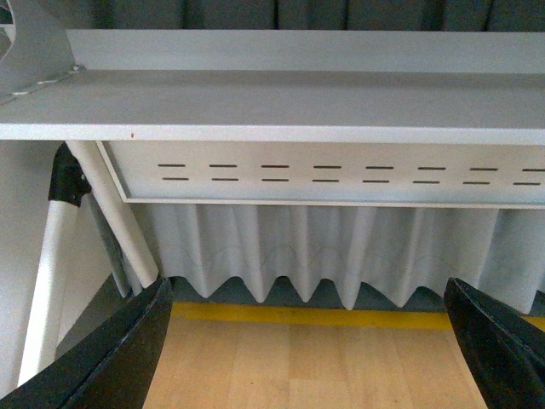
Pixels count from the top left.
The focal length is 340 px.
### What's the camera depth reading for pixel x=544, y=256? Roughly is fine.
The z-distance from the camera to pixel x=544, y=256 is 65 cm.

### How far is pixel x=318, y=346 beyond pixel x=92, y=366 as seen from the camera? Roughly is fine.
In this image, pixel x=318, y=346 is behind pixel x=92, y=366 by roughly 66 cm.

### Pixel x=281, y=378 closer than 200 cm to the lens?
Yes

